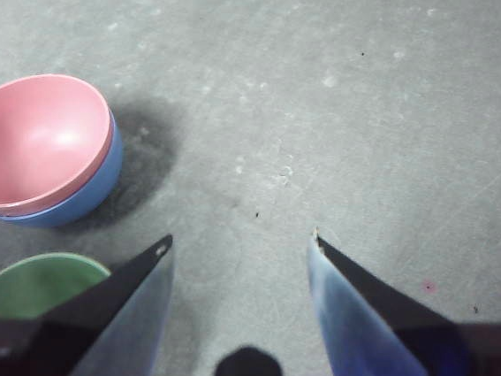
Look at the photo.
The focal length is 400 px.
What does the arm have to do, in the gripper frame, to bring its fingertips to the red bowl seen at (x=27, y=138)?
Go 8.9 inches to the left, 2.0 inches down and 11.4 inches forward.
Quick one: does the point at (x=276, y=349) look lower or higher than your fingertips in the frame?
In the frame, the point at (x=276, y=349) appears lower than the fingertips.
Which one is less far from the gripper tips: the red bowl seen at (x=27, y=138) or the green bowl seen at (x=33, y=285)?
The green bowl is the nearer one.
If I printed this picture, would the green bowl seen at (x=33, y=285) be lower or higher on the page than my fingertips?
In the picture, the green bowl seen at (x=33, y=285) appears lower than the fingertips.
